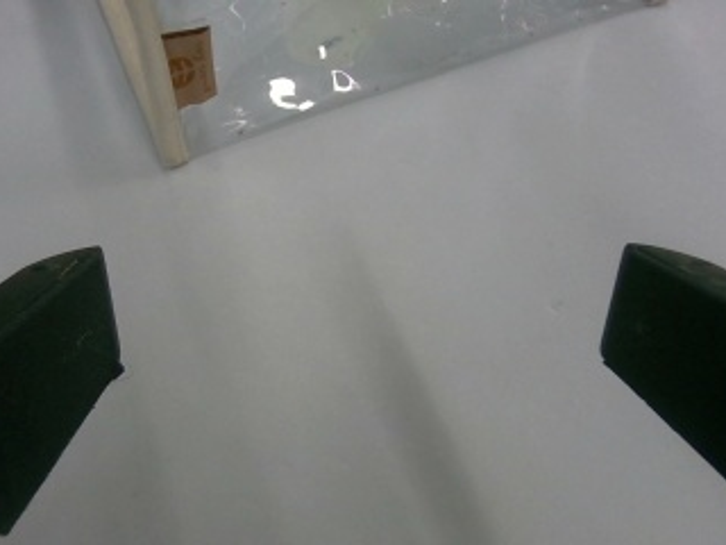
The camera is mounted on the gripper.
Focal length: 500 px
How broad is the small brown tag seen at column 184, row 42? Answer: 0.6 inches
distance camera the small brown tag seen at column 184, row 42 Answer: 6.6 inches
